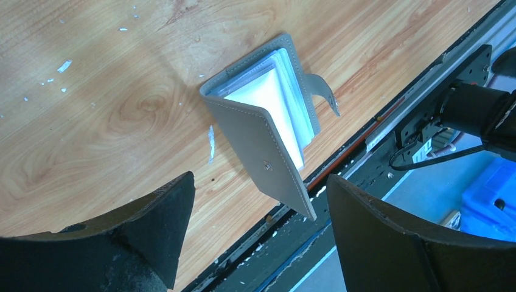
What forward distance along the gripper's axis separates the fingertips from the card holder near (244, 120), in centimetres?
~3.9 cm.
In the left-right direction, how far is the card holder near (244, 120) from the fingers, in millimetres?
10 mm left.
